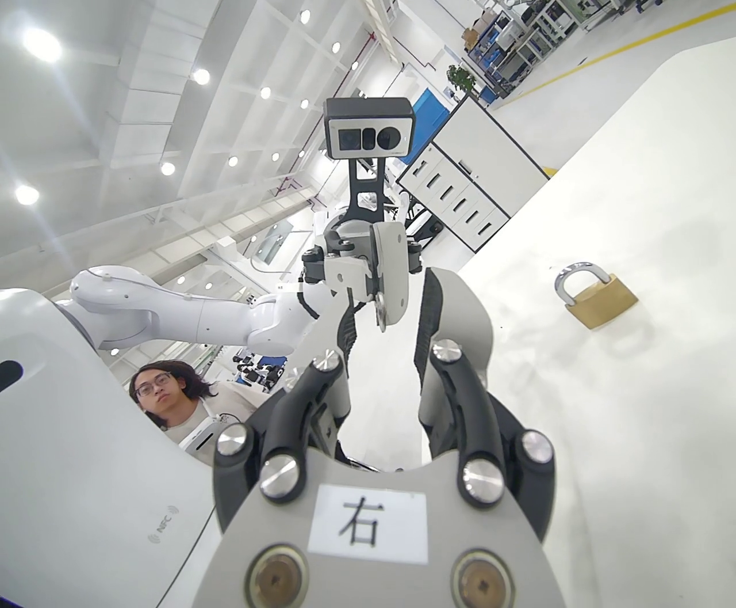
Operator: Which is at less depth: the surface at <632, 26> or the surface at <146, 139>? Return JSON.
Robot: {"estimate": "surface at <632, 26>"}
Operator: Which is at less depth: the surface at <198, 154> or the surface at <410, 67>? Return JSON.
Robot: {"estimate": "surface at <198, 154>"}
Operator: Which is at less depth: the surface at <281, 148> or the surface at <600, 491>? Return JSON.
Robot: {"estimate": "surface at <600, 491>"}
